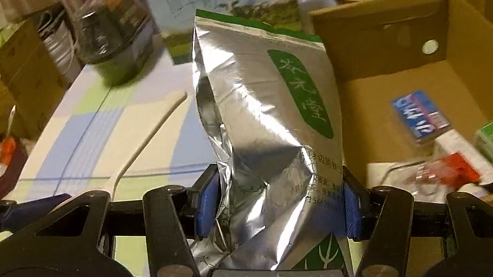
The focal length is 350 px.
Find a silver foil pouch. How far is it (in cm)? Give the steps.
Position in the image: (268, 106)
Edges: (210, 141), (340, 138)
Size in pixels = √((340 - 210)² + (141 - 138)²) = 130 px
True size ≈ 4.9 cm
Depth = focal length · true size / size in pixels = 350 · 4.9 / 130 = 13.2 cm
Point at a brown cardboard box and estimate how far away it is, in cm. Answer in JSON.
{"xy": [477, 76], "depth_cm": 42.7}
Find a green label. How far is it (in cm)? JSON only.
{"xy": [300, 83], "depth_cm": 14.5}
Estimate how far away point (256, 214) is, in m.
0.11
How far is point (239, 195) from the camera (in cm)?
11.9
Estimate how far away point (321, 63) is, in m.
0.17
